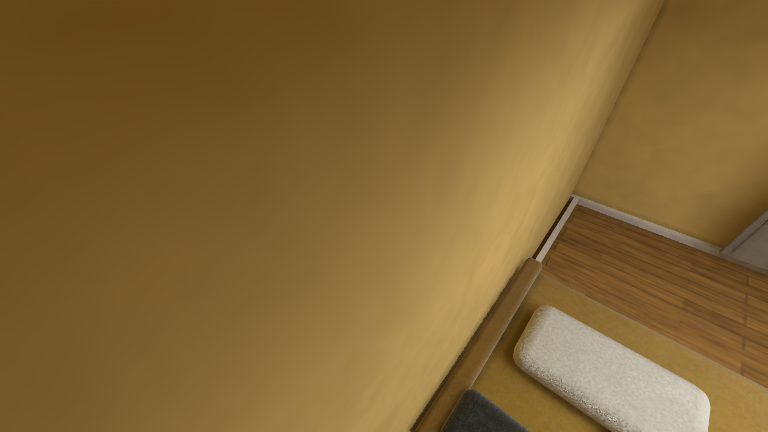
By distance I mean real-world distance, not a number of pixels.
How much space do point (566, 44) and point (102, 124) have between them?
1.150 meters

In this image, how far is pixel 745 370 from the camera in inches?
100.21

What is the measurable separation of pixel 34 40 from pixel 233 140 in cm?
12.4

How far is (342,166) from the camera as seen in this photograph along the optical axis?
0.399 metres

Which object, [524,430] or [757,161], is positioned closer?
[524,430]

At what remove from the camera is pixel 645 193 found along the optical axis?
353.3 centimetres

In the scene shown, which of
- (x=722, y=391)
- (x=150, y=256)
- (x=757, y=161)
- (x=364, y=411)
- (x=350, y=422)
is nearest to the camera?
(x=150, y=256)

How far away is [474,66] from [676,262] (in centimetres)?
417.1

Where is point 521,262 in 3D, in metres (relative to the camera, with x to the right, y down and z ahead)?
(1.272, 0.430, 2.827)

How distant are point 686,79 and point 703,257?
6.358 ft

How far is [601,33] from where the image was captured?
1.256 metres

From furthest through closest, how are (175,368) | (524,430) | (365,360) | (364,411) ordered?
(524,430) → (364,411) → (365,360) → (175,368)

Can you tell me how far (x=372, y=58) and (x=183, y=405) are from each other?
46.8cm

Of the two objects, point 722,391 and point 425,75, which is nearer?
point 425,75

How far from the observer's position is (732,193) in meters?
3.028

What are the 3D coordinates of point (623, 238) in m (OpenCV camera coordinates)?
(2.825, 0.265, 3.604)

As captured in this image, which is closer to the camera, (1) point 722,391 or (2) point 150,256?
(2) point 150,256

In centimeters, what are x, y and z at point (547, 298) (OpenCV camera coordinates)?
(133.4, 67.3, 249.4)

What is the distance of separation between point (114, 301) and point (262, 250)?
134 millimetres

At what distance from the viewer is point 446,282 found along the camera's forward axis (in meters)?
1.058

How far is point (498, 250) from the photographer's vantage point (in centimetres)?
159.0

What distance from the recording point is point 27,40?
164mm

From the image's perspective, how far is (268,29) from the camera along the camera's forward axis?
25.6cm
